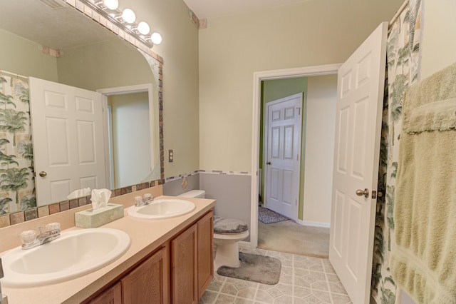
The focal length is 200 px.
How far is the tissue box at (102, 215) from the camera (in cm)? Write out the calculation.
Edge pixels: (74, 223), (123, 210)
Physical size ~ 26.6 cm
Size in pixels = sqrt((123 - 74)**2 + (223 - 210)**2) = 51 px
Depth = focal length * physical size / size in pixels = 200 * 26.6 / 51 = 104.3 cm
